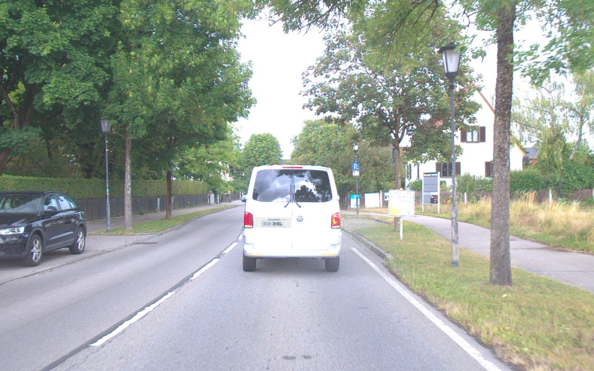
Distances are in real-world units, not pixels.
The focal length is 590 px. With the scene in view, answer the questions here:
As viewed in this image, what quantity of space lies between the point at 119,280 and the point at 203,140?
69.3 ft

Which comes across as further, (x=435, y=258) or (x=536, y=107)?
(x=536, y=107)

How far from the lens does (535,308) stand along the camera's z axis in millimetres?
7341

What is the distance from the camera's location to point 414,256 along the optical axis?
1286cm

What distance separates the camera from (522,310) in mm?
7211

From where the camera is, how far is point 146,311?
294 inches

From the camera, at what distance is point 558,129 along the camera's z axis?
40.0 m

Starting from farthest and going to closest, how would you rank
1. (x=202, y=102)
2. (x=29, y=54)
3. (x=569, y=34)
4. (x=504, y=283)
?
1. (x=202, y=102)
2. (x=29, y=54)
3. (x=504, y=283)
4. (x=569, y=34)

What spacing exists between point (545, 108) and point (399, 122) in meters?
23.9

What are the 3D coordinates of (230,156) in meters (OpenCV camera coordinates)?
(-6.86, -2.77, 60.23)

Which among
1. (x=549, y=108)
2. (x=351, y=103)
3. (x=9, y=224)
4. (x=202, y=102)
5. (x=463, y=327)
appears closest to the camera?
(x=463, y=327)

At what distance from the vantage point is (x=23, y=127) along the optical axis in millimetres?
23471

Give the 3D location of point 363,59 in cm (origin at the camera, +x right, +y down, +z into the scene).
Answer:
(132, -240, 1173)

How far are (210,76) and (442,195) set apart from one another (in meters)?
23.2

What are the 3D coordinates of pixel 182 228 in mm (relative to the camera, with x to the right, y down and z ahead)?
(-5130, 1862, 26365)

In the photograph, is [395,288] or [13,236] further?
[13,236]

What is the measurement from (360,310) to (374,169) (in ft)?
108

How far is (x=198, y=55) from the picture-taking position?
2141cm

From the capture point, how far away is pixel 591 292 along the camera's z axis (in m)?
8.59

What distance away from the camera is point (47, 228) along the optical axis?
13.3 m

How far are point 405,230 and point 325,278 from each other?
1032 centimetres

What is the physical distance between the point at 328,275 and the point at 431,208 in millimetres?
24402
